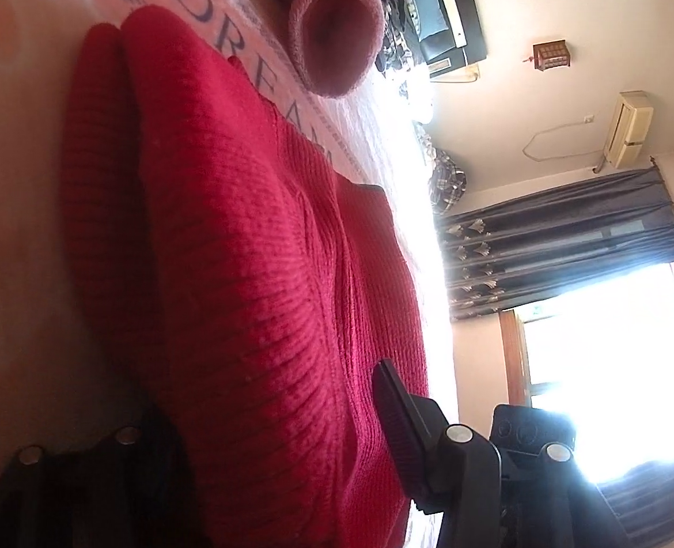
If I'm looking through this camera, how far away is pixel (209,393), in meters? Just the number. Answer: 0.062
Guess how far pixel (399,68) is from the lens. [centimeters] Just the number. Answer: 117.7
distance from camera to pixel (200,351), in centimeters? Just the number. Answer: 6.3
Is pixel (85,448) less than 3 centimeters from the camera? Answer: no
